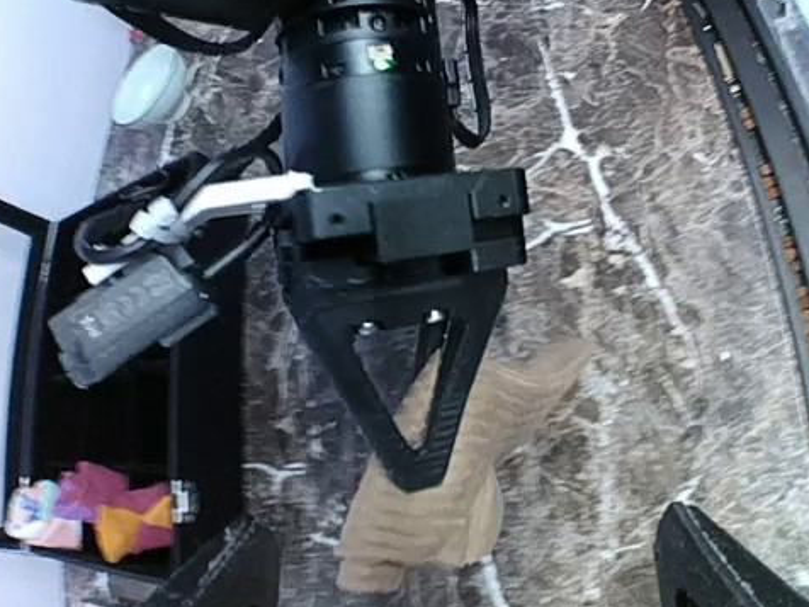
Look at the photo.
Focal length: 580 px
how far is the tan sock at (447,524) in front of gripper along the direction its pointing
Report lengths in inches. 2.8
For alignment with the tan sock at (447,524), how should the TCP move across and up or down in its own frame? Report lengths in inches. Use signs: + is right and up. [-0.2, -3.3]
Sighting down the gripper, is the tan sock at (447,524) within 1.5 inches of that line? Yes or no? No
